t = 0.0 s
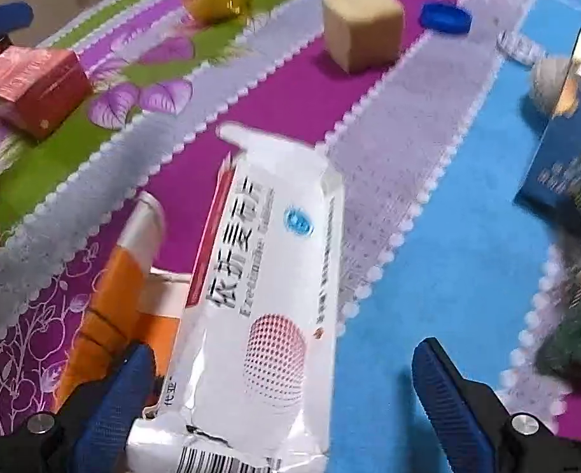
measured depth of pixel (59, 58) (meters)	0.210
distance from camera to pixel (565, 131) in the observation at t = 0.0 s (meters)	0.138
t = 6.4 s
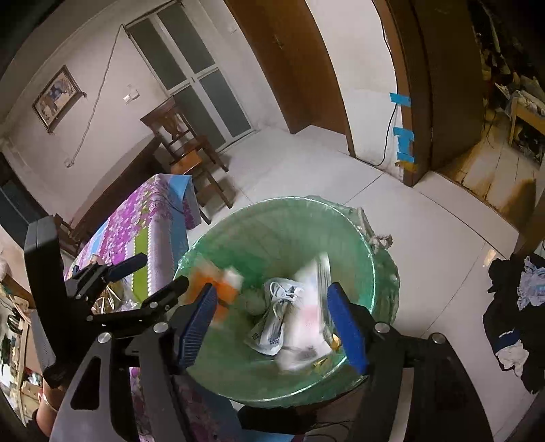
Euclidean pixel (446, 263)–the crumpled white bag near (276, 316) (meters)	0.892
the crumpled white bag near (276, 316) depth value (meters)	0.304
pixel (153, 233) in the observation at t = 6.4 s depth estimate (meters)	0.348
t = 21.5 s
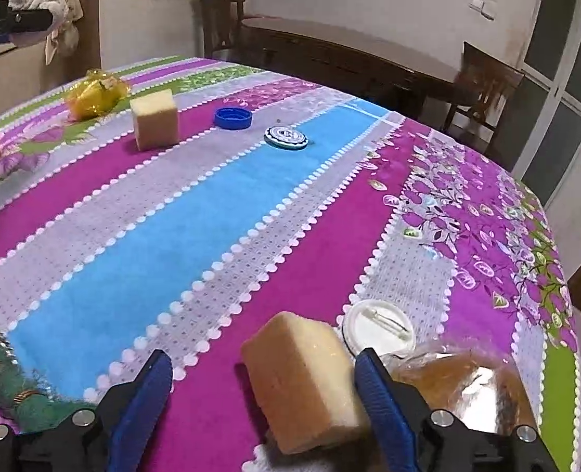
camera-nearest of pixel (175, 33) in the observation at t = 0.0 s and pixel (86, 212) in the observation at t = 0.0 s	pixel (86, 212) in the observation at t = 0.0 s
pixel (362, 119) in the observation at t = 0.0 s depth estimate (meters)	0.198
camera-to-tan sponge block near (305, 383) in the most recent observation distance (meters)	0.095
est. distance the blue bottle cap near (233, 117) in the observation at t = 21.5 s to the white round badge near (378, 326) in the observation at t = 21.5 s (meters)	0.255
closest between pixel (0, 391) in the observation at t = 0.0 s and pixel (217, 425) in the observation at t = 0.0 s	pixel (217, 425) in the observation at t = 0.0 s
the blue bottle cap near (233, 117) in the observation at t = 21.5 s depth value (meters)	0.315
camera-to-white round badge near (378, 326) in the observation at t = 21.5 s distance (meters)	0.154
